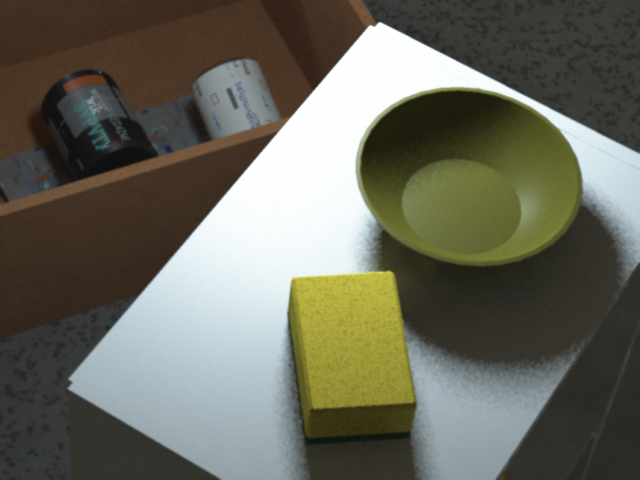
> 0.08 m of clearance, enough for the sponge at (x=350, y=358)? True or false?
true
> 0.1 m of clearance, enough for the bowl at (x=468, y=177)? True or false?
false
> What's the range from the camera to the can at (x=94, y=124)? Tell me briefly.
Its depth is about 1.735 m.
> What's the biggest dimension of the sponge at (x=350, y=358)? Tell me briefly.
Around 0.092 m long.
